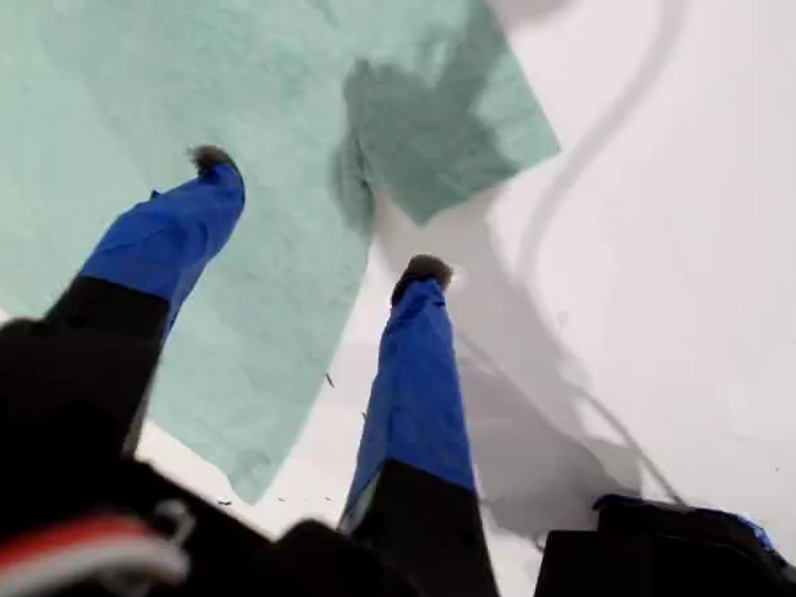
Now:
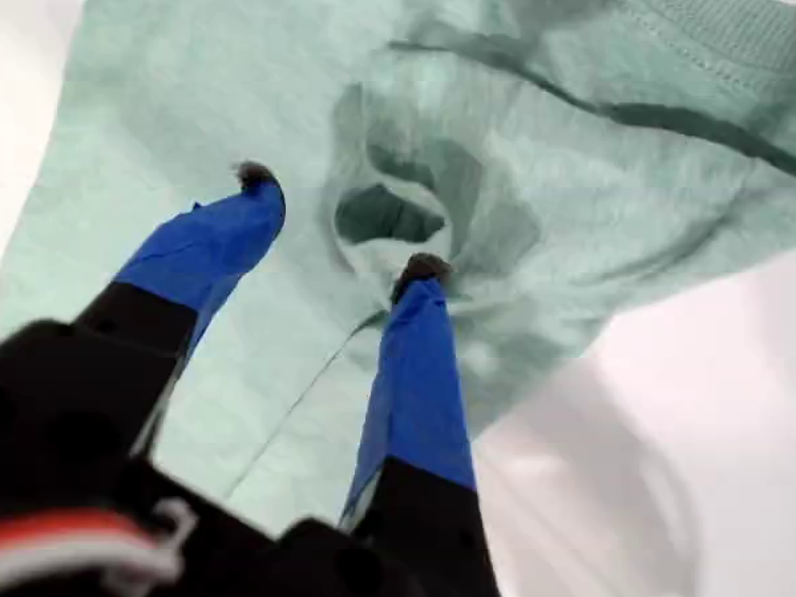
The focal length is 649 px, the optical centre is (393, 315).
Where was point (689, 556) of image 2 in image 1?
[493, 257]
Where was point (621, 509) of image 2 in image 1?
[435, 235]
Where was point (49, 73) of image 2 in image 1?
out of view
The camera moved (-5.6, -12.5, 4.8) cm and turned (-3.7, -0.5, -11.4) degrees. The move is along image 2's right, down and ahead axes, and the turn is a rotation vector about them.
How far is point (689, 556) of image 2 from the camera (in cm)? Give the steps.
In image 1: (493, 257)
Lens distortion: small
Corrected for the turn = (493, 257) rotated by (3.7, 0.5, 11.4) degrees = (513, 236)
Shift in y = 236 − 556 = -320 px
Pixels from centre = 236 − 315 = -79 px
Depth = (focal length × move down − pixels from centre × move ahead) / shift = (649 × (-12.5) − (-79) × 4.8) / (-320) = (-8112.5 − (-379.2)) / (-320) = -7733.3 / (-320) = 24.2 cm
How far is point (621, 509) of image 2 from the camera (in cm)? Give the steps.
In image 1: (435, 235)
Lens distortion: small
Corrected for the turn = (435, 235) rotated by (3.7, 0.5, 11.4) degrees = (460, 203)
Shift in y = 203 − 509 = -306 px
Pixels from centre = 203 − 315 = -112 px
Depth = (focal length × move down − pixels from centre × move ahead) / shift = (649 × (-12.5) − (-112) × 4.8) / (-306) = (-8112.5 − (-537.6)) / (-306) = -7574.9 / (-306) = 24.8 cm
